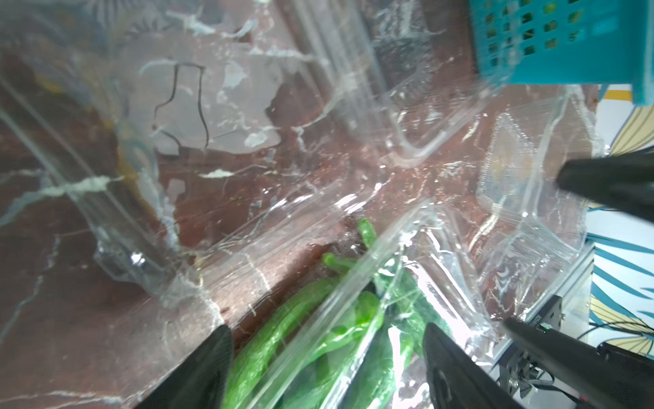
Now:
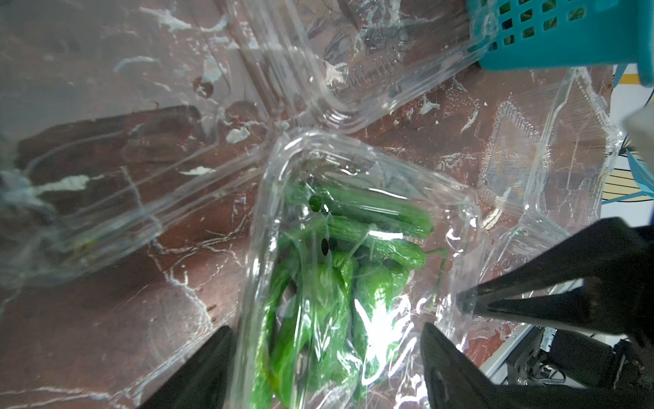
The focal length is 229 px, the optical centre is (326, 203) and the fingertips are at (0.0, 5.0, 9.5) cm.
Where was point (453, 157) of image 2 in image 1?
[455, 165]
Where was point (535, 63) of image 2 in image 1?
[534, 80]
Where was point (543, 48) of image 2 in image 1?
[543, 66]
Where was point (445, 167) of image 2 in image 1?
[447, 174]
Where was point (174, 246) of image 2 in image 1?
[192, 248]
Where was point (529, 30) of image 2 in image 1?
[530, 48]
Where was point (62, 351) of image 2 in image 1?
[76, 354]
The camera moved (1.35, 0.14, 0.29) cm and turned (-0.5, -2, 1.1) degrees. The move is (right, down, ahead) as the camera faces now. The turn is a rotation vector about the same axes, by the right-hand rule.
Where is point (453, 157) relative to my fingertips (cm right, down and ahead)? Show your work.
In image 1: (455, 165)
Lens distortion: small
Corrected for the turn = (455, 165) rotated by (0.5, 2, -1.1) degrees = (465, 160)
Disparity in x = 465 - 453 = 12 px
Pixels from centre = 465 - 326 = 139 px
Depth = (focal length * move right - pixels from centre * move ahead) / disparity = (229 * 1.35 - 139 * 0.29) / 12 = (309.15 - 40.31) / 12 = 268.84 / 12 = 22.4 cm
Right of the camera ≈ 12.5 cm
Down from the camera ≈ -4.2 cm
From the fingertips = (right, down, depth) - fingertips = (12.5, -4.2, 22.4) - (0.0, 5.0, 9.5) = (12.5, -9.2, 12.9) cm
Between the fingers? no
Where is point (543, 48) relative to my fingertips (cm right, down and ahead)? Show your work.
In image 1: (543, 66)
Lens distortion: small
Corrected for the turn = (543, 66) rotated by (0.5, 2, -1.1) degrees = (557, 54)
Disparity in x = 557 - 543 = 14 px
Pixels from centre = 557 - 326 = 231 px
Depth = (focal length * move right - pixels from centre * move ahead) / disparity = (229 * 1.35 - 231 * 0.29) / 14 = (309.15 - 66.99) / 14 = 242.16 / 14 = 17.3 cm
Right of the camera ≈ 16.4 cm
Down from the camera ≈ -11.0 cm
From the fingertips = (right, down, depth) - fingertips = (16.4, -11.0, 17.3) - (0.0, 5.0, 9.5) = (16.4, -16.0, 7.8) cm
Between the fingers? no
